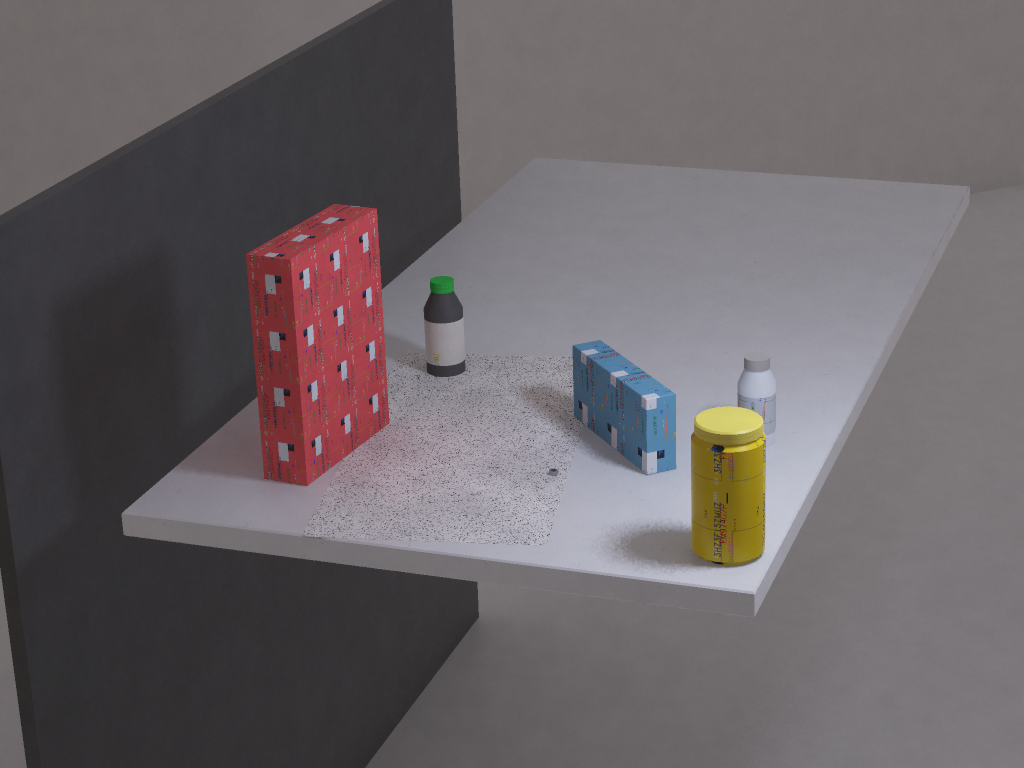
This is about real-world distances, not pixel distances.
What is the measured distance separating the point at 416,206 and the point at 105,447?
1021mm

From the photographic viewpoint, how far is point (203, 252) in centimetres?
290.0

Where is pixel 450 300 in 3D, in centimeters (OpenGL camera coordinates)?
(-7.6, 10.4, -277.7)

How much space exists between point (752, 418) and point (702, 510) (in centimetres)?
10.7

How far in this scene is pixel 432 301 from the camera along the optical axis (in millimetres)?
2779

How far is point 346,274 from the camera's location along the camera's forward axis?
252.6 centimetres

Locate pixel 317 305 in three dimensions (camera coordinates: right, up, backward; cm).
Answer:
(-21.5, 8.7, -247.6)

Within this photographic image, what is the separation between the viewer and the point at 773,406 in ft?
8.39

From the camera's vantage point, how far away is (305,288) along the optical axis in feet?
8.03

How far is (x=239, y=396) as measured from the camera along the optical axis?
3.04 m

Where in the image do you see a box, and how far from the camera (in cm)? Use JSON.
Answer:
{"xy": [318, 342], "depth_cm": 248.9}

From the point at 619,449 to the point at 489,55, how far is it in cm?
315.4

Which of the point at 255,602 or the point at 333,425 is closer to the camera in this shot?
the point at 333,425

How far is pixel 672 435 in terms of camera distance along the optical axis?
2.50m

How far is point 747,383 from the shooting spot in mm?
2545

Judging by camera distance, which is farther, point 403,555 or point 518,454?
point 518,454

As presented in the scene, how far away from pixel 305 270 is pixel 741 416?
0.51 meters

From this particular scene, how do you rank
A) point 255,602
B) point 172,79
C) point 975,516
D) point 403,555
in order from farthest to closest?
point 172,79 → point 975,516 → point 255,602 → point 403,555
